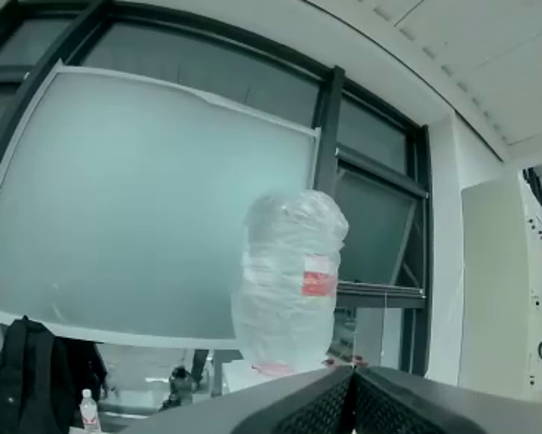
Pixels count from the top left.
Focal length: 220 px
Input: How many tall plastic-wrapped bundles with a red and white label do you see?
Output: Just one
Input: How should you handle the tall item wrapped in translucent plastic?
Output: Grip it gently around the middle and keep it upright so the loose plastic doesn't tear or slip.
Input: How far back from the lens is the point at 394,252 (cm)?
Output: Maybe 137.7 centimetres.
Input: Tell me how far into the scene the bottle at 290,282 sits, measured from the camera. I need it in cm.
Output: About 48.5 centimetres.
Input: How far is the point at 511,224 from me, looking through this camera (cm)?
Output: The point at 511,224 sits about 78.5 centimetres away.
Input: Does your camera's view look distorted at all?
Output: Yes, the view has a wide-angle distortion that makes straight edges like the window frame look curved.
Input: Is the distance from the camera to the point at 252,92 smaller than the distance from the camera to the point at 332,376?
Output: No
